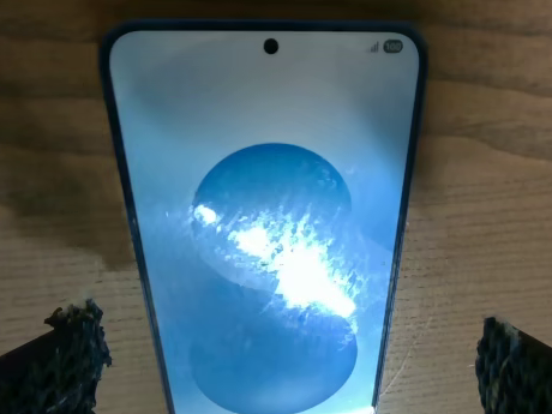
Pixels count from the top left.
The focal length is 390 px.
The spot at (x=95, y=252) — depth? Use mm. Around 118 millimetres.
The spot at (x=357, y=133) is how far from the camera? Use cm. The camera is 10.0 centimetres from the spot at (x=357, y=133).
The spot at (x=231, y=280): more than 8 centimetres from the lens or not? Yes.
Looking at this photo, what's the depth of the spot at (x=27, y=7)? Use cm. Close to 9.0 centimetres.
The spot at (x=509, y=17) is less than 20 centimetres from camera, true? Yes.
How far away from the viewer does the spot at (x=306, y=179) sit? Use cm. Around 10.4 centimetres.
